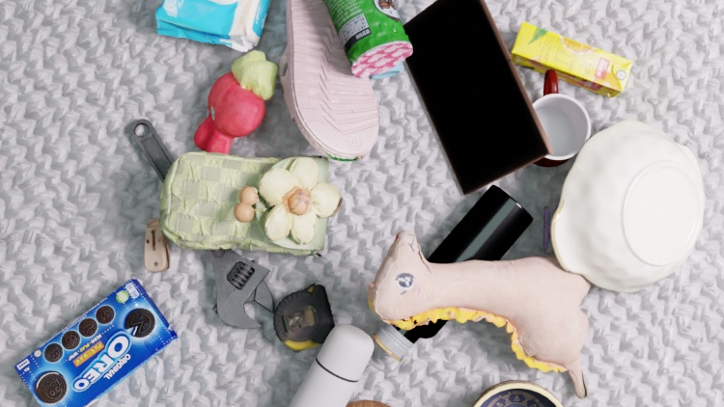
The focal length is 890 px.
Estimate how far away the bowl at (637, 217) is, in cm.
95.3
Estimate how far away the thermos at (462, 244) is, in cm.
96.8
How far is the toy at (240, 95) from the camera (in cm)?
99.1
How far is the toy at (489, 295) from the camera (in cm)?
91.8
